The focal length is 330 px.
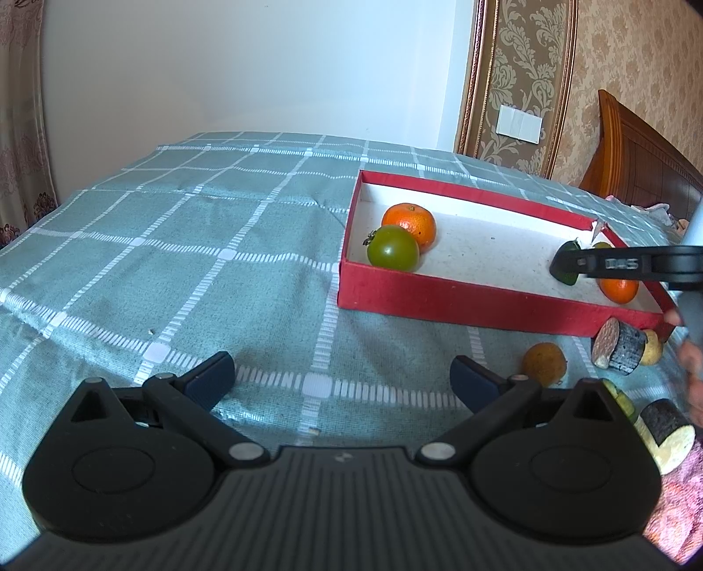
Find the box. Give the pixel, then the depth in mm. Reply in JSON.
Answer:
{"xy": [462, 303], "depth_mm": 184}

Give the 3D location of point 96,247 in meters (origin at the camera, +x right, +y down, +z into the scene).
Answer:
(-0.219, -0.028, 0.230)

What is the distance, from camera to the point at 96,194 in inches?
12.66

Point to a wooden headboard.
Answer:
(637,149)

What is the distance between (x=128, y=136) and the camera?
712 mm

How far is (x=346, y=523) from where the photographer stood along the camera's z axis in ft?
0.138

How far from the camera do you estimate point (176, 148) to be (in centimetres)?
50.6

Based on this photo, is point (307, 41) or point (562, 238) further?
point (307, 41)

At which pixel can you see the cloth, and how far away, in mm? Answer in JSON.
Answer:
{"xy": [176, 246], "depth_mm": 242}

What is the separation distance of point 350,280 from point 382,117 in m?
0.783

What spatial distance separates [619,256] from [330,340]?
0.619 ft

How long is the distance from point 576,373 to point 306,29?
2.899 ft

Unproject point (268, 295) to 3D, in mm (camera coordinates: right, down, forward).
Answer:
(-47, 11, 204)

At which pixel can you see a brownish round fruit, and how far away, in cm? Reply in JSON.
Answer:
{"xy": [544, 363], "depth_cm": 14.8}

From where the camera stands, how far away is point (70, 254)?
21.8 centimetres

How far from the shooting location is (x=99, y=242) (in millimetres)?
237

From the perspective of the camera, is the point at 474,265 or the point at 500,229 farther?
the point at 500,229

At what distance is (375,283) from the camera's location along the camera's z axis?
0.601 feet

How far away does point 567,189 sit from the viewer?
573 millimetres

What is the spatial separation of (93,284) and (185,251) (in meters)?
0.079
